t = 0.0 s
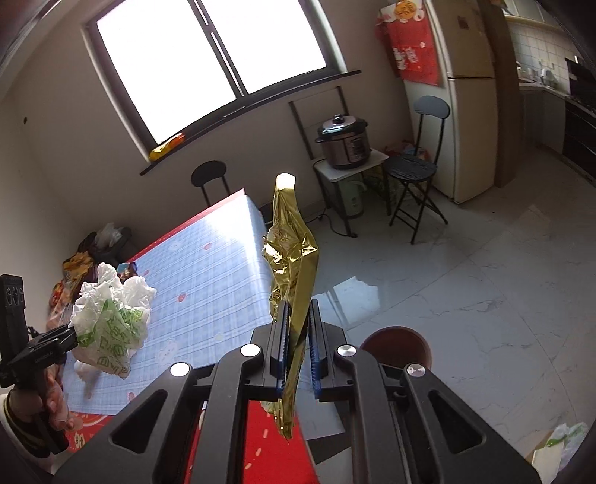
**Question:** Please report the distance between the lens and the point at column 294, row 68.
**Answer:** 119.9 cm

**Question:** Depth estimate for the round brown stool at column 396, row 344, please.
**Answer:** 72.8 cm

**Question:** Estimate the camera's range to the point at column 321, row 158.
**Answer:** 147.4 cm

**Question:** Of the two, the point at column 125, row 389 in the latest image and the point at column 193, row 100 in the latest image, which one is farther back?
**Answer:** The point at column 193, row 100 in the latest image

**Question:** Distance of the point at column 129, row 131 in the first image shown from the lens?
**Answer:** 101.6 cm

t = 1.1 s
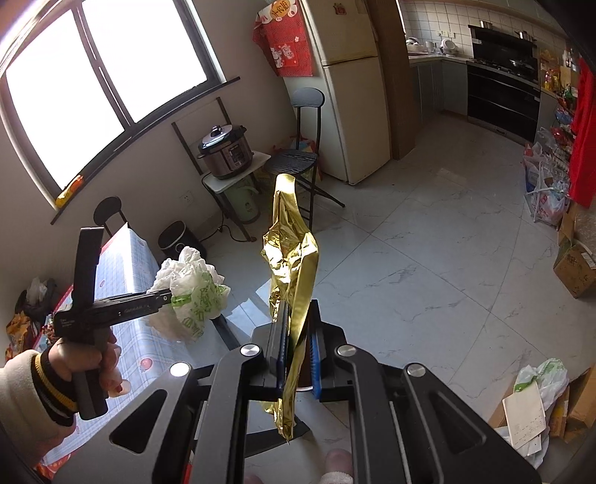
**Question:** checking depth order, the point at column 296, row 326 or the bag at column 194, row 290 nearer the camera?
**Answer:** The point at column 296, row 326

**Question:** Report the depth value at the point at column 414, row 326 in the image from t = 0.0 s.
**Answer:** 90.3 cm

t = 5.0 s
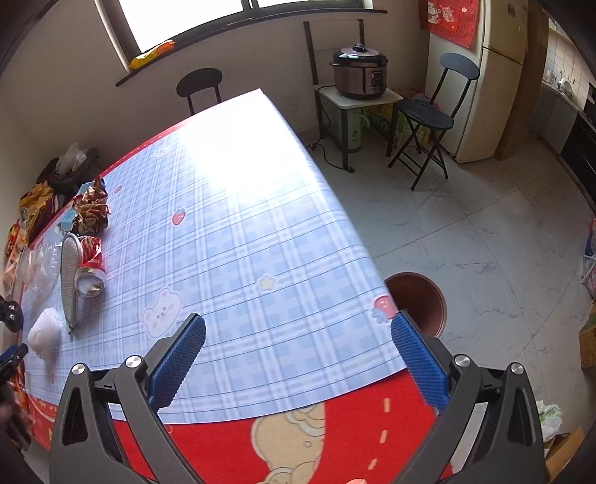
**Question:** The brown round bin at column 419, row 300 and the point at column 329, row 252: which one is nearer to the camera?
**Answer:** The point at column 329, row 252

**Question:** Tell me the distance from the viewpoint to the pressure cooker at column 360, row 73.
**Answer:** 79.6 cm

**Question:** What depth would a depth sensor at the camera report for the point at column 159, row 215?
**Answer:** 31.0 cm

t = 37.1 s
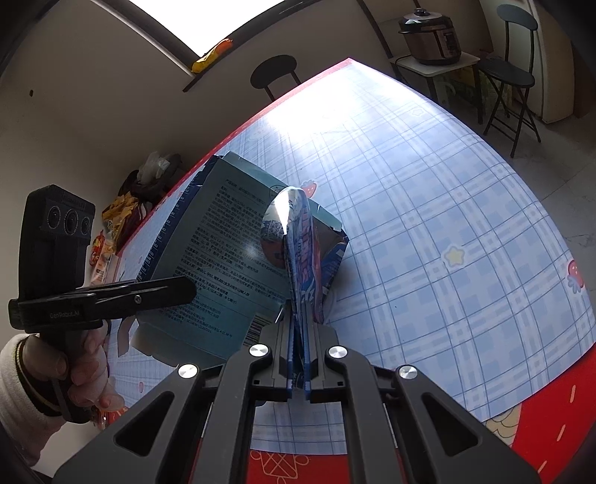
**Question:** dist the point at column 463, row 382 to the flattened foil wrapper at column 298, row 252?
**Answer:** 13.9 cm

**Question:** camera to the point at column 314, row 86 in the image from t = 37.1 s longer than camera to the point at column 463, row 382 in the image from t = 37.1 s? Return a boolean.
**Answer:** True

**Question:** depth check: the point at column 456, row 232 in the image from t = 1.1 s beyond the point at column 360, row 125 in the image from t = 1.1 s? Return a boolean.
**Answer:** False

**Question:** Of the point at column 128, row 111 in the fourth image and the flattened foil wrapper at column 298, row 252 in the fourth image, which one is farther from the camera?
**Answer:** The point at column 128, row 111 in the fourth image

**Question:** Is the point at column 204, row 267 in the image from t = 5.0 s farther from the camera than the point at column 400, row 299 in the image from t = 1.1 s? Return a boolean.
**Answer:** False

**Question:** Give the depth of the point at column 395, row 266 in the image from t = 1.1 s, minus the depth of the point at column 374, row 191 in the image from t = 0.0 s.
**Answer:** -46.5 cm

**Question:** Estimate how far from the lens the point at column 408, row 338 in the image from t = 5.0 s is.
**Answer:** 8.9 cm

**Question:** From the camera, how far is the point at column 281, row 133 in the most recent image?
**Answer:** 37.3 cm

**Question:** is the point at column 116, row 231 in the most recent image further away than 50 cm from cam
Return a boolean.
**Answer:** True

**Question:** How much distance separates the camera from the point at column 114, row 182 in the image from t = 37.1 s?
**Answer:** 113.8 cm

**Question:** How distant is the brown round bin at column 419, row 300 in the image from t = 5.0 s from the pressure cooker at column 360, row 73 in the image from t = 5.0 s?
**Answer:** 99.6 cm

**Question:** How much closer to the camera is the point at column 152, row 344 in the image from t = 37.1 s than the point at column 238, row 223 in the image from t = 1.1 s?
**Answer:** 125.9 cm

